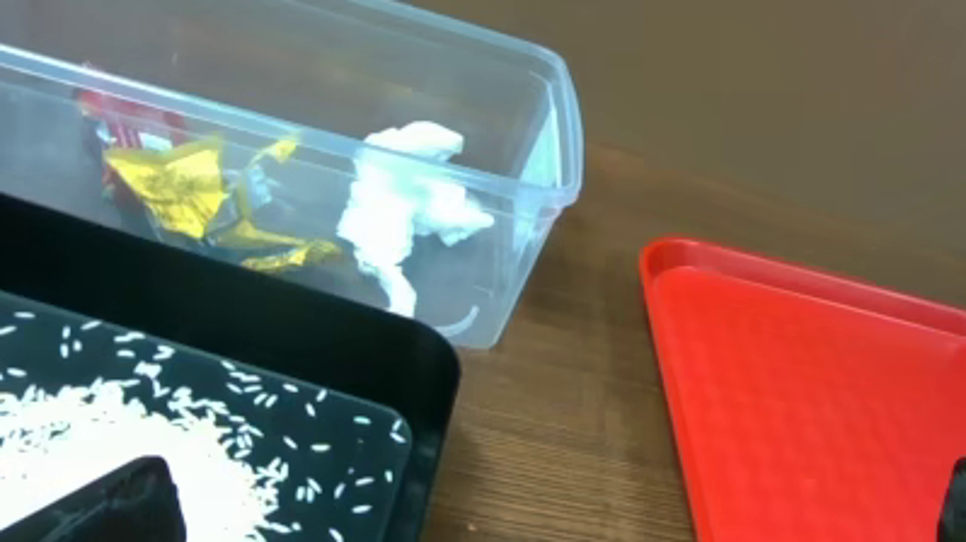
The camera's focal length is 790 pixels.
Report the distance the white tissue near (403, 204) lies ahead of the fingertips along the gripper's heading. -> Roughly 22.0 centimetres ahead of the tips.
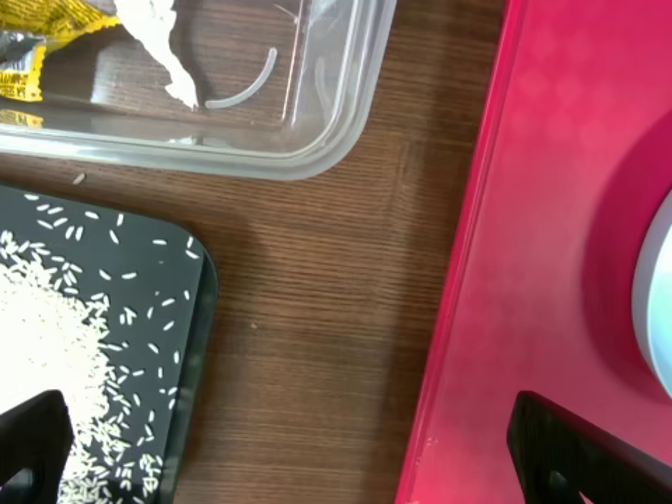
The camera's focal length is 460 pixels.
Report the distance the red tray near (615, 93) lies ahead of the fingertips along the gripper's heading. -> Roughly 15.3 centimetres ahead of the tips.
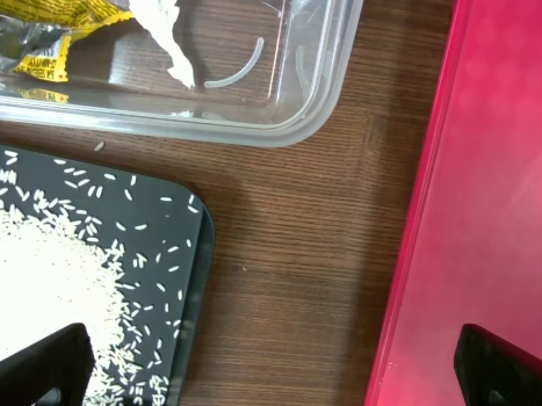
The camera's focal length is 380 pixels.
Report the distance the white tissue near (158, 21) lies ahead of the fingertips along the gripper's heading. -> Roughly 13.2 centimetres ahead of the tips.
